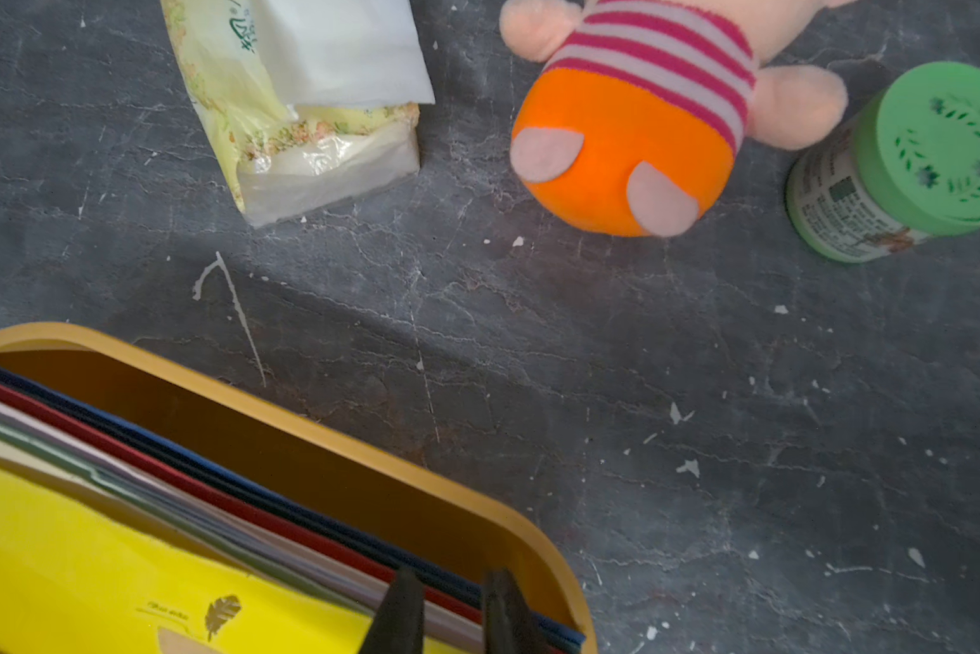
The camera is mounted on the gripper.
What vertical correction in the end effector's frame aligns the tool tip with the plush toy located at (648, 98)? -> Up: 3.7 in.
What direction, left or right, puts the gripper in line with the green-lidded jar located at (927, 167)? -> Right.
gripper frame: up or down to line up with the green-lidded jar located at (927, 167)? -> Up.
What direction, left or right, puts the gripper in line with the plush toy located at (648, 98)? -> Right.
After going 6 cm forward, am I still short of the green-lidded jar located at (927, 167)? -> Yes.
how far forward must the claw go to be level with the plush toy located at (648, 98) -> 4.7 in.
